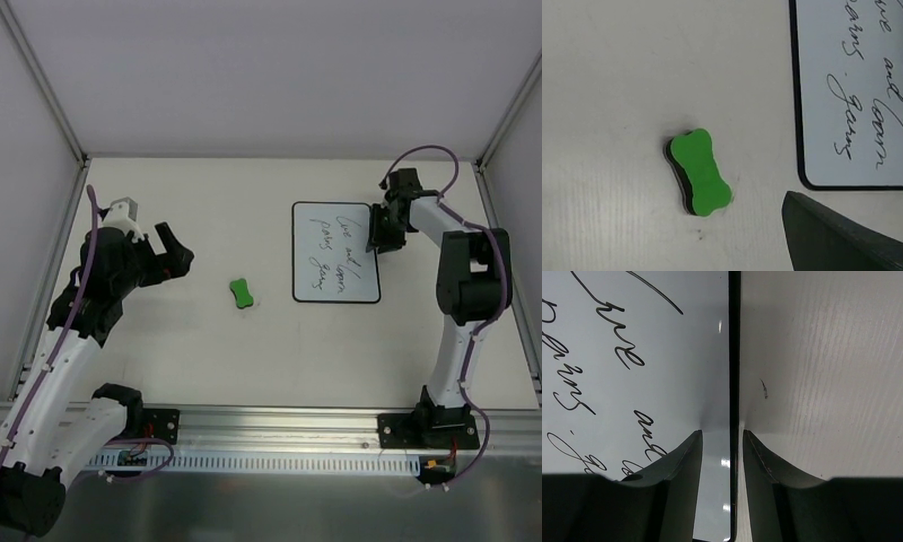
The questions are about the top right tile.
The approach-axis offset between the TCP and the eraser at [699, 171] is 13.8 centimeters.
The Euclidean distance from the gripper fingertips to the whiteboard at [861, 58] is 41.9 centimeters.
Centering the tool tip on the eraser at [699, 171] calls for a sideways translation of 3.4 centimeters right.
